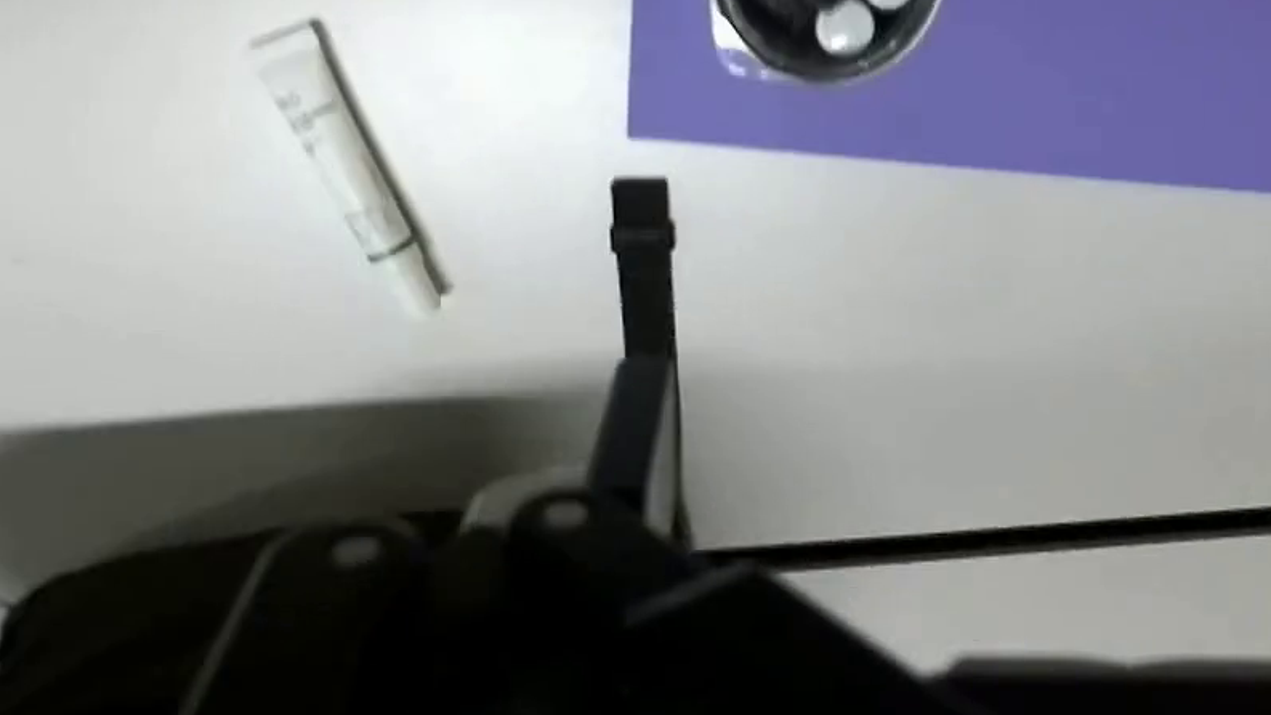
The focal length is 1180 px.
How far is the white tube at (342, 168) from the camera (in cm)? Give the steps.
Actual size ≈ 13.6 cm
Endpoints: (278, 32), (408, 309)
Apparent size = √((408 - 278)² + (309 - 32)²) = 306 px
Depth = focal length × actual size / apparent size = 1180 × 13.6 / 306 = 52.4 cm
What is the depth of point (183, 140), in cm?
53.7
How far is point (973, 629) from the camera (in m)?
0.673
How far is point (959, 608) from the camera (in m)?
0.667
